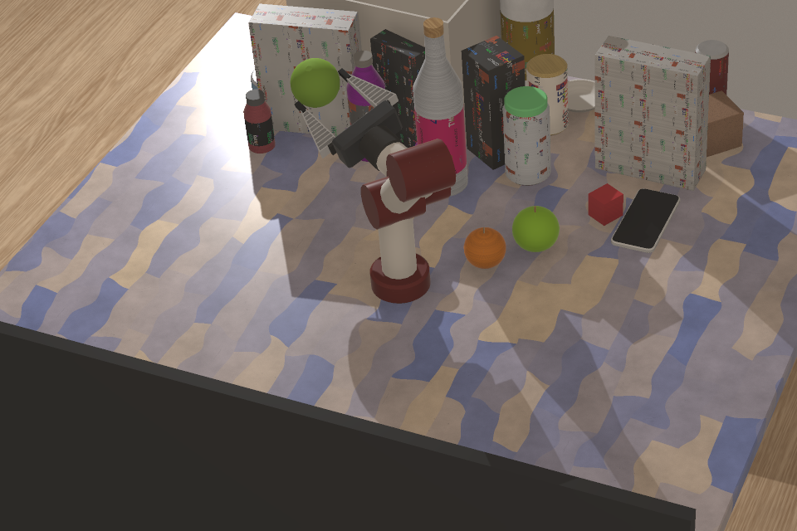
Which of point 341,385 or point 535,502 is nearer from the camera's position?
point 535,502

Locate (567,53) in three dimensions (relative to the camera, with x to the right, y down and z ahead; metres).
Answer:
(0.326, -0.410, 3.662)

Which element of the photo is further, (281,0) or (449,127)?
(281,0)

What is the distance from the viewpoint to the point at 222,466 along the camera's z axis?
8.198 feet

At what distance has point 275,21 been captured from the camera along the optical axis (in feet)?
9.956

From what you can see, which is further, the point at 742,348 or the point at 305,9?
the point at 305,9

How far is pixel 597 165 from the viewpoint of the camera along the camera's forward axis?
302.2 cm

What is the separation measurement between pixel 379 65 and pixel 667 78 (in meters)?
0.475

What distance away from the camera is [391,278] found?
2.801m

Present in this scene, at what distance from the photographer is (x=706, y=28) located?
3.493 metres

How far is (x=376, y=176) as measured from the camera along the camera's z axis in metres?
3.054

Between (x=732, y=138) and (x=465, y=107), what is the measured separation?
1.411ft

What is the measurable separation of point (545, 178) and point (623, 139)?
14.0 cm

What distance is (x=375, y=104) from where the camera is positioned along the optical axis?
286.5 cm

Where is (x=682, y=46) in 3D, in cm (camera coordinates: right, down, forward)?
(53.0, -40.9, 354.0)

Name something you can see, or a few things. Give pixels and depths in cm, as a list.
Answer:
- bottle (441, 102): 288.3 cm
- phone (645, 221): 290.5 cm

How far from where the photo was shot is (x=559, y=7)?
3.602m

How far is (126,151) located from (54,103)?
62.59 inches
